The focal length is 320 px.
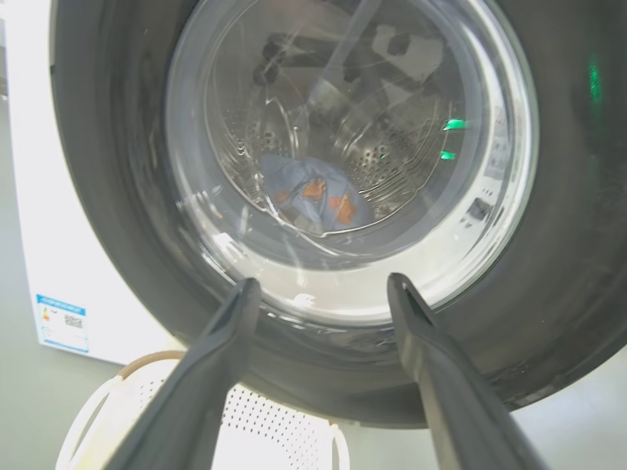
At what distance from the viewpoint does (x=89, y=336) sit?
45.3 centimetres

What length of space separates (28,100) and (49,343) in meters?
0.36

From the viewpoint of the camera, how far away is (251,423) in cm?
48.5

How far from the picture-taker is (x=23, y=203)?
332 millimetres

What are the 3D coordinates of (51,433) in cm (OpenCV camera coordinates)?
(-34.1, 26.0, 42.2)

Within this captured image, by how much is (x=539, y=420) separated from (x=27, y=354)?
1048 mm

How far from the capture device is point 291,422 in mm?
471

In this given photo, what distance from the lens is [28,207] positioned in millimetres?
335

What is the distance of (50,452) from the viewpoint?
0.41m

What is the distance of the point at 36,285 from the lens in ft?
1.32

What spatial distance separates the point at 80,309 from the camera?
42.1 centimetres

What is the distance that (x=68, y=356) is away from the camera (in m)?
0.50

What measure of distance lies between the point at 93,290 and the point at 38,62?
256 millimetres

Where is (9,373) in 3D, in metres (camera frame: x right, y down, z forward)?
(-0.428, 0.195, 0.455)

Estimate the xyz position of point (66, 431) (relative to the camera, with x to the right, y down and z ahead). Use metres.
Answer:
(-0.328, 0.261, 0.430)
